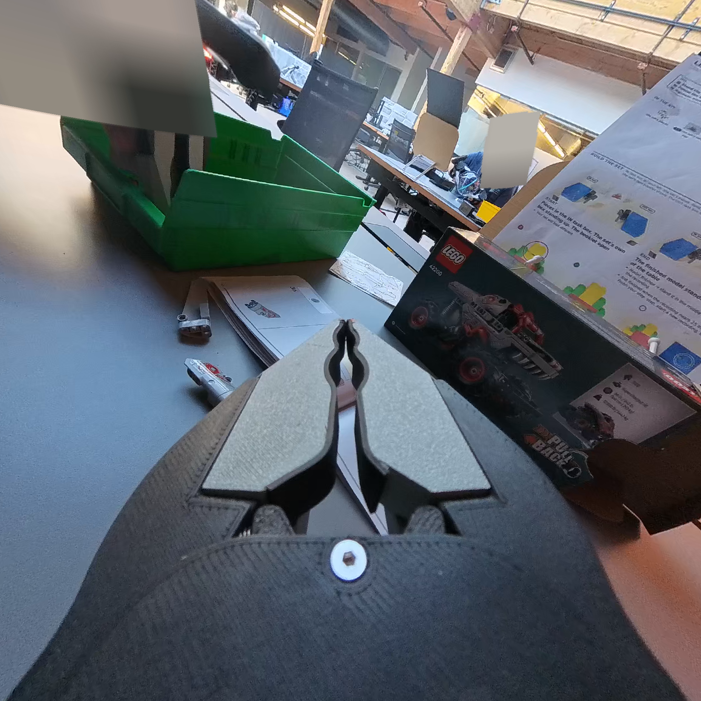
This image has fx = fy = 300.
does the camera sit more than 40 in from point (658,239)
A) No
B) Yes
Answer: A
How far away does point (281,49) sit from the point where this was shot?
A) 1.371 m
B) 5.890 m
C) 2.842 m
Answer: C
